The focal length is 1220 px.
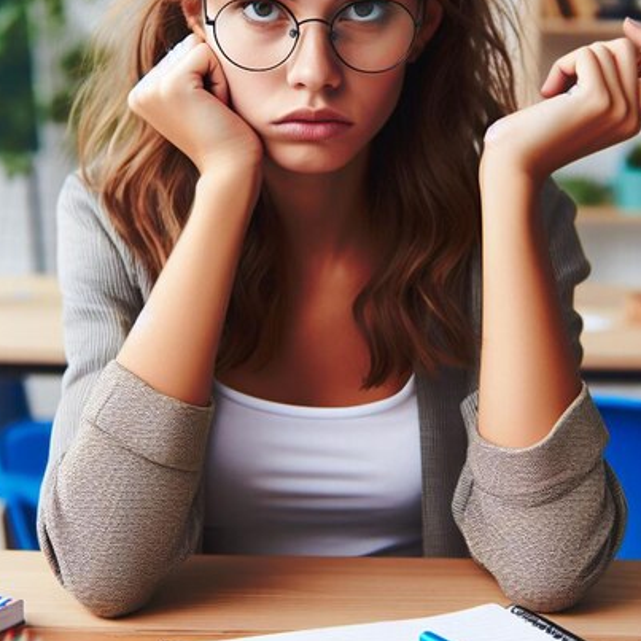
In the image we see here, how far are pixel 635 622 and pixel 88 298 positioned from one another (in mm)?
596

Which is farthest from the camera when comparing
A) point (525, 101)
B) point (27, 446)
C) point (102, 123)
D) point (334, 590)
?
point (27, 446)

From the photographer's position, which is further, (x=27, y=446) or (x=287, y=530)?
(x=27, y=446)

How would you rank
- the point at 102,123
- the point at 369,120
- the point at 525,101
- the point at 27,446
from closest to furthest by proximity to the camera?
the point at 369,120
the point at 102,123
the point at 525,101
the point at 27,446

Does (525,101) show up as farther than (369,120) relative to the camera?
Yes

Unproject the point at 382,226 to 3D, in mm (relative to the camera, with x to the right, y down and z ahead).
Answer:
(71, -107, 1390)

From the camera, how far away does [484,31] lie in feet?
4.39

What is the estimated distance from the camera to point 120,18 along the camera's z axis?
135 cm

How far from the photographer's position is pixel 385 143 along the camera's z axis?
1.42m

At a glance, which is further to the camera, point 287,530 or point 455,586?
point 287,530

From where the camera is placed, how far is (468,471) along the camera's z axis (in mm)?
1104

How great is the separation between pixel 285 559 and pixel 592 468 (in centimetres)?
27

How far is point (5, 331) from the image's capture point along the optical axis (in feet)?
7.08

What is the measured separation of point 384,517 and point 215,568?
0.28 metres

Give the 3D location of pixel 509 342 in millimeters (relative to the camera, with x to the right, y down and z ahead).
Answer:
(166, 19, 1071)

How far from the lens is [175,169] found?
133cm

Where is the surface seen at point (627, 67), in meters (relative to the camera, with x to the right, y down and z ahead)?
(0.29, -0.24, 1.13)

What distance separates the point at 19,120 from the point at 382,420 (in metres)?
3.11

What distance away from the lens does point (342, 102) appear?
1.13 meters

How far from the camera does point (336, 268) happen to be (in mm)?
1384

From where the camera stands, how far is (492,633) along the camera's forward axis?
88 cm

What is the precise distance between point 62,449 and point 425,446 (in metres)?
0.37

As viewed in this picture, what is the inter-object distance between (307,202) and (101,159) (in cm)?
24
